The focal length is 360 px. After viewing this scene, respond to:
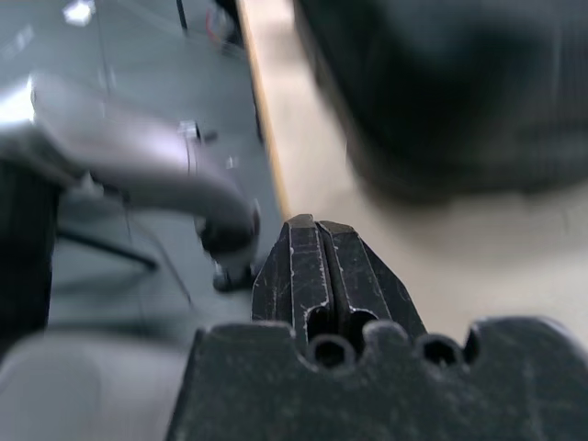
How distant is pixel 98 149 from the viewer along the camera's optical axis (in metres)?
0.309

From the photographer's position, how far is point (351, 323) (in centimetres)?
6.2

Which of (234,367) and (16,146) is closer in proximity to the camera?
(234,367)

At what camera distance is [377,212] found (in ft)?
0.562

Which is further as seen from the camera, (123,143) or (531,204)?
(123,143)

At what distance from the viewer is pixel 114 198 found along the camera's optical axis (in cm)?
35.5

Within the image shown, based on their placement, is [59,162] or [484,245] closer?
[484,245]

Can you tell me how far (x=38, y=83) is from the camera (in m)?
0.291

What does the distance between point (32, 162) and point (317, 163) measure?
23.7 cm

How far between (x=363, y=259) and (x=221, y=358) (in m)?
0.035

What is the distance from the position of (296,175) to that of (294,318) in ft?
0.484

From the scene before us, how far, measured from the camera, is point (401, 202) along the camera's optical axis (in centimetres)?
17.5

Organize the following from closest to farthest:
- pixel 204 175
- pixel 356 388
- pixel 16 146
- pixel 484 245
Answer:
pixel 356 388, pixel 484 245, pixel 16 146, pixel 204 175

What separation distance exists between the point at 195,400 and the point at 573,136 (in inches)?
7.11

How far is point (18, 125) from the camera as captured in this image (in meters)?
0.275

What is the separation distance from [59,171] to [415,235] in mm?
287

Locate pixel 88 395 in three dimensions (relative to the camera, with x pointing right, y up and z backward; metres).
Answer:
(-0.124, -0.107, -0.219)

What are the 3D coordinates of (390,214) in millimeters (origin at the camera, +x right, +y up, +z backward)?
(47, 3, -170)

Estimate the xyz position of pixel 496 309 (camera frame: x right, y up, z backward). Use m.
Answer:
(0.086, -0.037, -0.150)

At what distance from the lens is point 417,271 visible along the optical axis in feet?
0.512

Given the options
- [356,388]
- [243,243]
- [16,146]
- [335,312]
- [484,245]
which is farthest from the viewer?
[243,243]

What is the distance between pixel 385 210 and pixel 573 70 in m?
0.091

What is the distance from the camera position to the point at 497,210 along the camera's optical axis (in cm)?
17.6
